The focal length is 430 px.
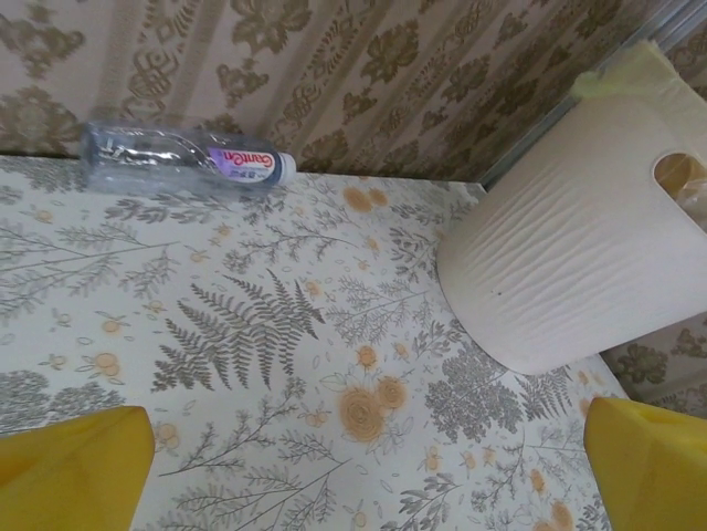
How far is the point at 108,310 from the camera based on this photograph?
0.291 meters

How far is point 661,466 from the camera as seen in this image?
0.231ft

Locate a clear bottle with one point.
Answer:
(182, 160)

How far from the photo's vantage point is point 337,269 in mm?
441

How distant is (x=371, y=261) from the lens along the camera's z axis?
480 mm

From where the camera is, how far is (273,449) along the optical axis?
0.988 feet

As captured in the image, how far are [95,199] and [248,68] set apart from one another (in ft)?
0.530

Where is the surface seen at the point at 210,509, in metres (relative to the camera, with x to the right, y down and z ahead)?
(-0.089, 0.147, 0.259)

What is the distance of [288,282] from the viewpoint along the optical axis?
396mm

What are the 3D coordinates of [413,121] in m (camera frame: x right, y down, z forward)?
(0.071, -0.183, 0.542)

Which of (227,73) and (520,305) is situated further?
(520,305)

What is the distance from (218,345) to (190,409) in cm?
5.2

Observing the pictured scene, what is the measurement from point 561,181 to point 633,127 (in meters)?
0.072

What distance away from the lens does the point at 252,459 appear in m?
0.289

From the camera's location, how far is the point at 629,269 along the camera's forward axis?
14.56 inches

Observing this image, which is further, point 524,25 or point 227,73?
point 524,25

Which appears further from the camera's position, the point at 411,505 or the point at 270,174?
the point at 270,174

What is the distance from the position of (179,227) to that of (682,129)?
0.404 m
